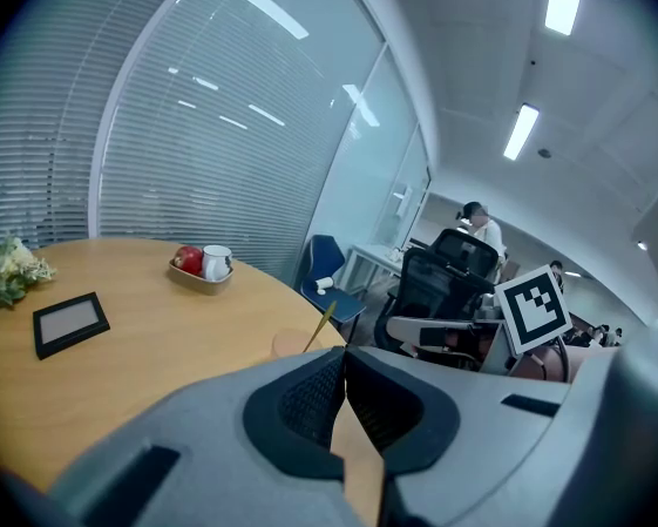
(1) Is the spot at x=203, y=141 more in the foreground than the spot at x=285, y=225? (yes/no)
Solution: Yes
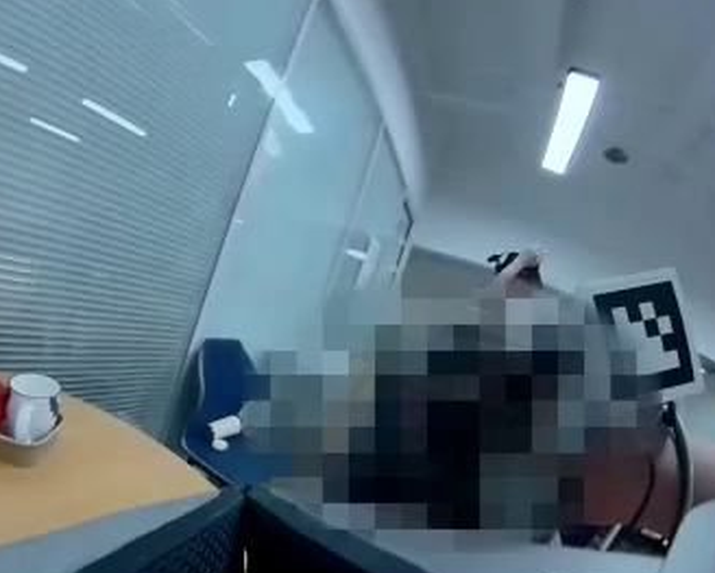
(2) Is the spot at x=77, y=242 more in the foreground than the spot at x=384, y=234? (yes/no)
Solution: Yes
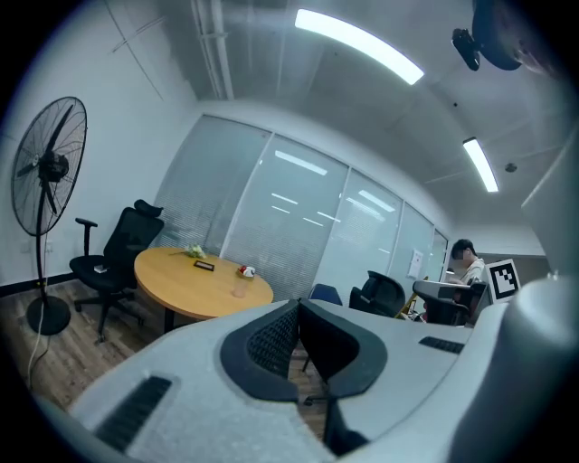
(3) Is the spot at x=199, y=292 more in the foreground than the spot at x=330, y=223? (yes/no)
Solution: Yes
